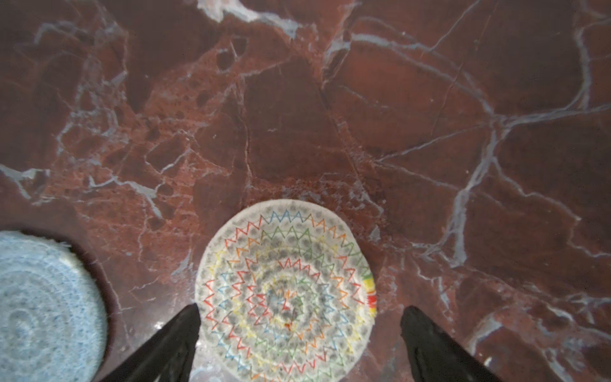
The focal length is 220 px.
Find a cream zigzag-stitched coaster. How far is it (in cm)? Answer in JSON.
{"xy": [285, 288], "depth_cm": 12.6}
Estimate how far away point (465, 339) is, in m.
0.126
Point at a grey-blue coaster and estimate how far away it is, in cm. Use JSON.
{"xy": [52, 305], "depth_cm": 13.2}
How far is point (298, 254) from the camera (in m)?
0.125
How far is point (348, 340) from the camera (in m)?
0.124
